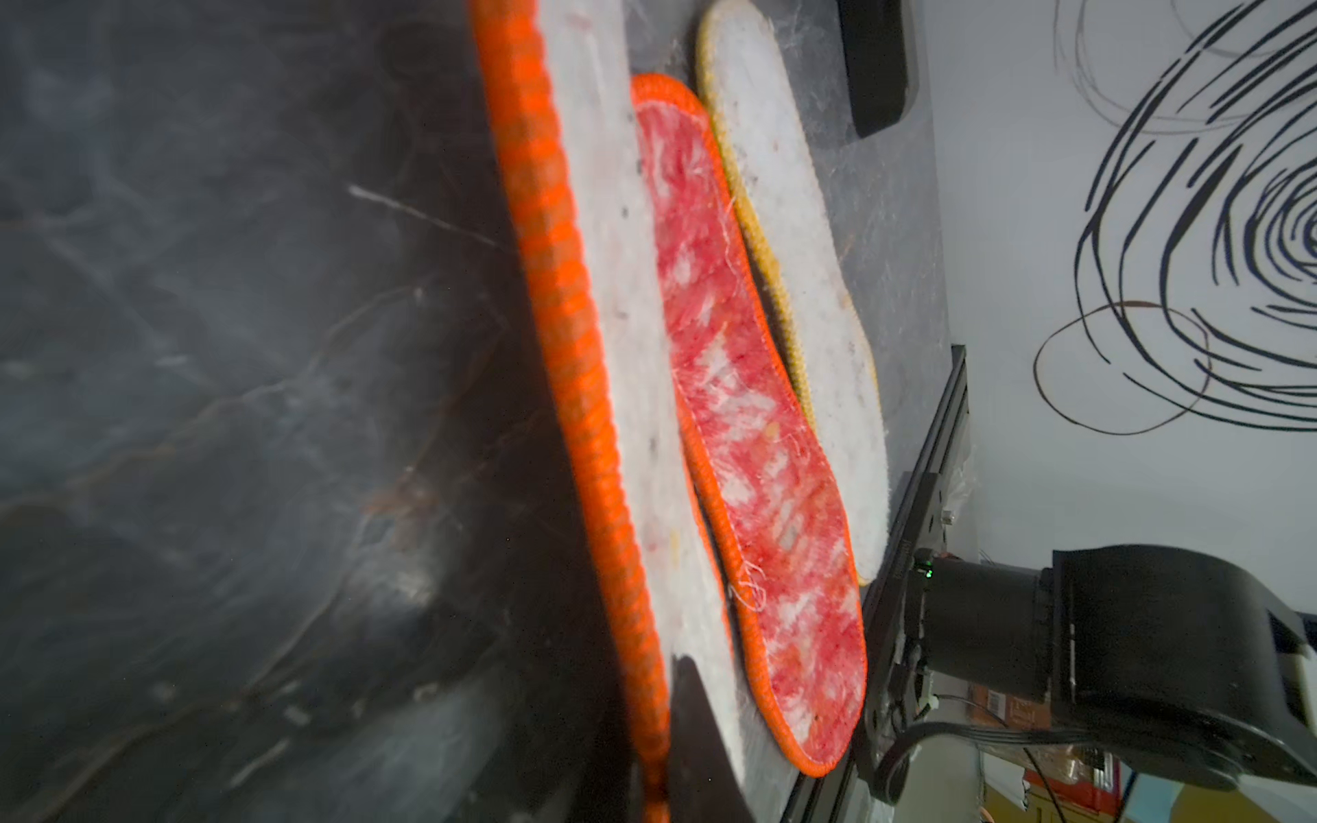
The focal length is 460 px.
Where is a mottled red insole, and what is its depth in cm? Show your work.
Pixel: (765, 484)
Edges: (652, 75), (841, 755)
Size in the image = √((841 - 652)² + (755 - 75)²) = 706 px
True size ≈ 23.5 cm
Depth = focal length · true size / size in the image = 460 · 23.5 / 706 = 15.3 cm
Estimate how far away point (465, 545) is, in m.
0.081
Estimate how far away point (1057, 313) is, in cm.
42.9
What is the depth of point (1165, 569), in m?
0.213
